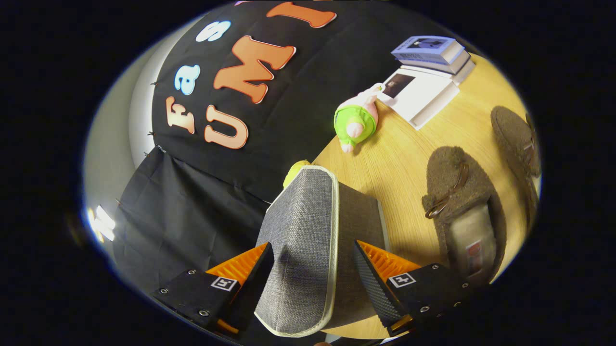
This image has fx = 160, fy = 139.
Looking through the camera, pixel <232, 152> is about 874 mm away.
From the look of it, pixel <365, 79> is 499 mm from the camera.
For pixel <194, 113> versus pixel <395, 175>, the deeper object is pixel <194, 113>.
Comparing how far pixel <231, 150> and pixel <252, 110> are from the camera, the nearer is pixel <252, 110>.
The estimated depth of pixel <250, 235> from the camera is 908 mm.
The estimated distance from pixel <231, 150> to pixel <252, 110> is 344 mm.
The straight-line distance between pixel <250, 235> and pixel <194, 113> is 938 mm.
